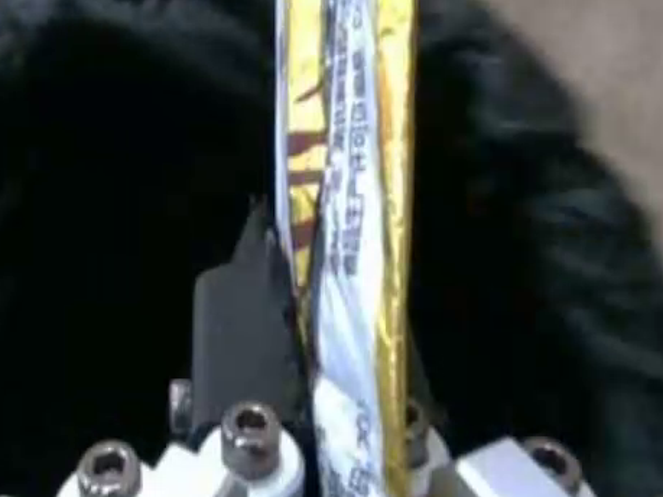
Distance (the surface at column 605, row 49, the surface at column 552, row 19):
7.3 cm
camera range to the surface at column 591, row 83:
77.1 cm
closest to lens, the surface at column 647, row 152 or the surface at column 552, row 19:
the surface at column 647, row 152
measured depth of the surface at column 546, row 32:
83.2 cm
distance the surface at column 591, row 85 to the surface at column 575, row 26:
7.5 cm
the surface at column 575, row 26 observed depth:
82.1 cm
